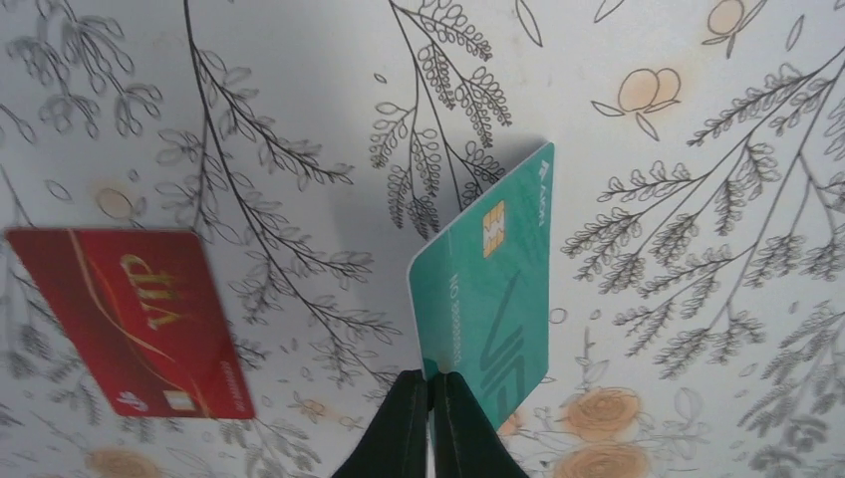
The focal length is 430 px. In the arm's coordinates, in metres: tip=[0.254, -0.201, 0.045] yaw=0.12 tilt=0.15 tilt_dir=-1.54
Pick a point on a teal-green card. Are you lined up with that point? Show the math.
Teal-green card: at (479, 269)
Spot straight below the gripper: (433, 283)
Error right in the picture ≈ 0.011 m
Error up in the picture ≈ 0.023 m
Picture right, in the arm's axes = (cos(yaw), sin(yaw)) = (cos(0.12), sin(0.12)) = (0.993, 0.120)
Picture up, in the arm's axes = (-sin(yaw), cos(yaw)) = (-0.120, 0.993)
Move = error right × picture right + error up × picture up = 0.011 × (0.993, 0.120) + 0.023 × (-0.120, 0.993) = (0.008, 0.024) m
Target = tip + move = (0.254, -0.201) + (0.008, 0.024) = (0.262, -0.177) m
Distance to move = √(0.008² + 0.024²) = 0.025 m
Lined up (within 0.02 m)? 0.025 ≥ 0.02, so no
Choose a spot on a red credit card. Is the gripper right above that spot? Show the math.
Red credit card: at (125, 283)
Spot straight below the gripper: (433, 283)
Error right in the picture ≈ -0.092 m
Error up in the picture ≈ 0.001 m
Picture right, in the arm's axes = (cos(yaw), sin(yaw)) = (cos(0.12), sin(0.12)) = (0.993, 0.120)
Picture up, in the arm's axes = (-sin(yaw), cos(yaw)) = (-0.120, 0.993)
Move = error right × picture right + error up × picture up = -0.092 × (0.993, 0.120) + 0.001 × (-0.120, 0.993) = (-0.091, -0.010) m
Target = tip + move = (0.254, -0.201) + (-0.091, -0.010) = (0.163, -0.211) m
Distance to move = √((-0.091)² + (-0.010)²) = 0.092 m
Lined up (within 0.02 m)? 0.092 ≥ 0.02, so no
